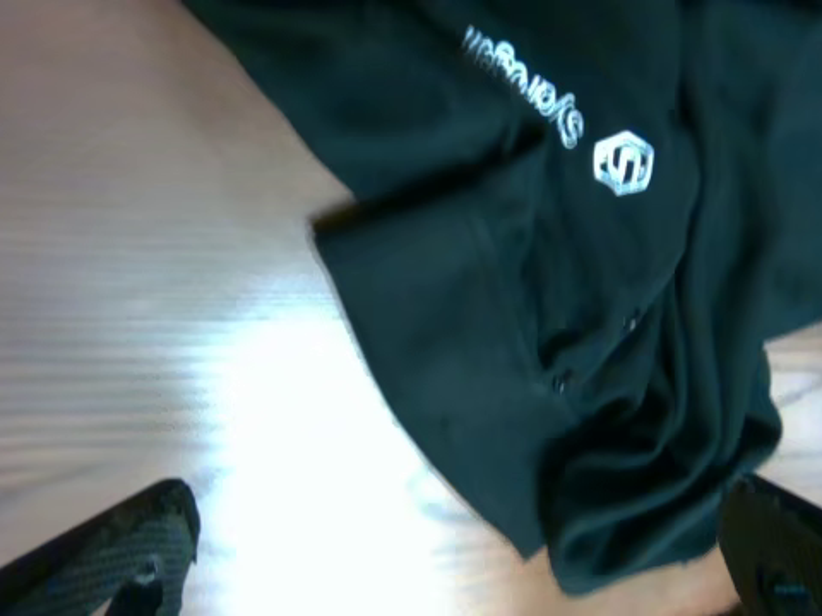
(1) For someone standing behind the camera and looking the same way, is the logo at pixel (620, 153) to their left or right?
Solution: right
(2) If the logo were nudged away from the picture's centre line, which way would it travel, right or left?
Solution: right
